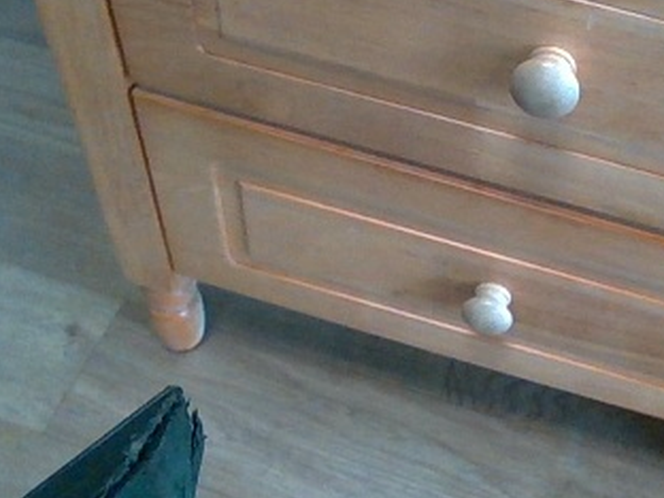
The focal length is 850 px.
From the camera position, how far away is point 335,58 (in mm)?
340

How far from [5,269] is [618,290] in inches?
18.48

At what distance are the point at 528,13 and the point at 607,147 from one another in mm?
68

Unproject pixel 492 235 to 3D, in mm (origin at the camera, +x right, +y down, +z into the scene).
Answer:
(75, -6, 387)

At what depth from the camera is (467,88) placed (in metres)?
0.326

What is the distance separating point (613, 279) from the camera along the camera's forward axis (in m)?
0.382

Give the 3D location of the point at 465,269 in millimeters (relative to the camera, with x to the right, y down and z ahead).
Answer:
(66, 10, 415)

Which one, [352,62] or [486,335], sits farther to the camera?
[486,335]

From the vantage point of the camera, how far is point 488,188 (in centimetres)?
36.7

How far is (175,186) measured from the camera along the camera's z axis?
442 mm

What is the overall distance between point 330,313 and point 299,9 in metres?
0.210

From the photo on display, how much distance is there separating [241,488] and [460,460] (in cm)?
14.3

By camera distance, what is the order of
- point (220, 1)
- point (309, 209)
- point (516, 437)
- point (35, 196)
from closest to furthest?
point (220, 1) → point (309, 209) → point (516, 437) → point (35, 196)

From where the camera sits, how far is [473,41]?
12.15 inches

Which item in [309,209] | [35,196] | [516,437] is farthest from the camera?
[35,196]

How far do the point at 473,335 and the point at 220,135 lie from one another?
0.569 feet

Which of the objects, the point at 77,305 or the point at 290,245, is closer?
the point at 290,245

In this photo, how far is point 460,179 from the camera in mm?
370

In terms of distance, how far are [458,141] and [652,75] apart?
0.288 ft

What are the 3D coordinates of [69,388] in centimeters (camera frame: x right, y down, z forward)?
(-17.5, 9.4, 60.7)

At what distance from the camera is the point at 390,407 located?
59.0 cm

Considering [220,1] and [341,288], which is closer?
[220,1]

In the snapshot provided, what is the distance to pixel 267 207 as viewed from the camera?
43.1 centimetres
